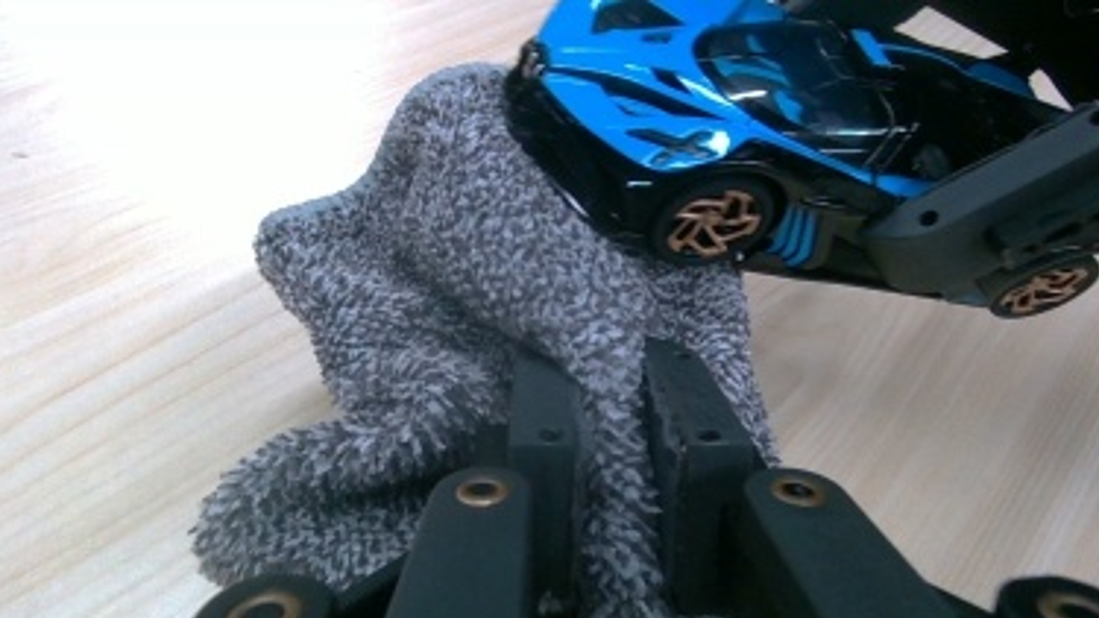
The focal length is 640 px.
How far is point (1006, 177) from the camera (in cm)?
10.4
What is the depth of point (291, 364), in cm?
19.2
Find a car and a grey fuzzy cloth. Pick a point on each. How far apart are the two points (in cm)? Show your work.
Car: pixel (754, 139), depth: about 10.7 cm
Grey fuzzy cloth: pixel (441, 267), depth: about 9.9 cm
Offset across the image: about 5.6 cm
Depth offset = 10.7 - 9.9 = 0.8 cm
Distance = sqrt(offset across the image^2 + depth offset^2) = sqrt(5.6^2 + 0.8^2) = 5.7 cm
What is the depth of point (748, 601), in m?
0.068
